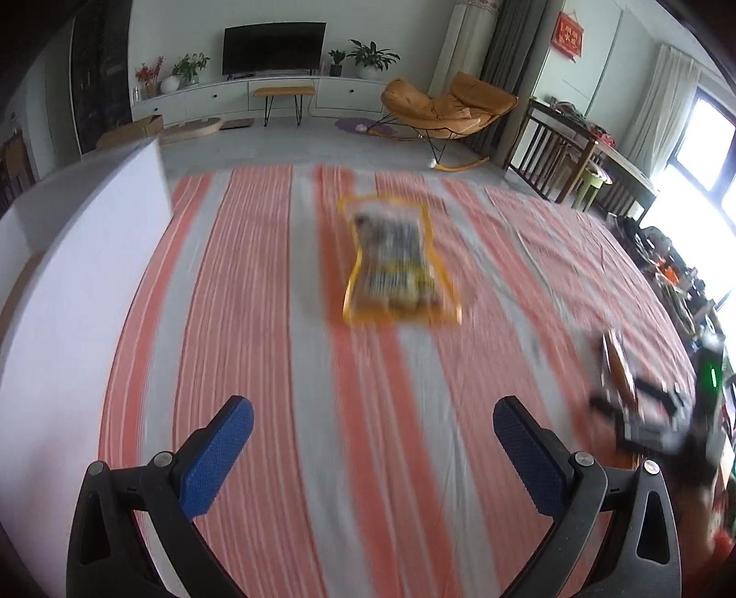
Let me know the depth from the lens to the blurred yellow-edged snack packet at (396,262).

approx. 9.4 inches

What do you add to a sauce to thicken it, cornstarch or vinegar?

Cornstarch

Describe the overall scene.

A gripper with blue pads is held over a surface covered in a red, pink and grey striped cloth, with a blurry yellow-edged packet lying on it. Behind it is a bright living room with a TV on a white cabinet, potted plants and a tan rocking chair. Another gripper-like device with a green light is at the right edge.

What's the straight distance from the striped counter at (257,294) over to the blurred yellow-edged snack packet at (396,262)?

approx. 4.7 inches

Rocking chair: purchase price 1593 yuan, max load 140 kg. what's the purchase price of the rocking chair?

1593 yuan

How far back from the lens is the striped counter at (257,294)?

approx. 8.8 inches

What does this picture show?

An open gripper over a striped cloth with a packet on it, in a home living room.

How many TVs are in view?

One

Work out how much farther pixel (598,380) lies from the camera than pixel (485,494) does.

approx. 2.9 inches

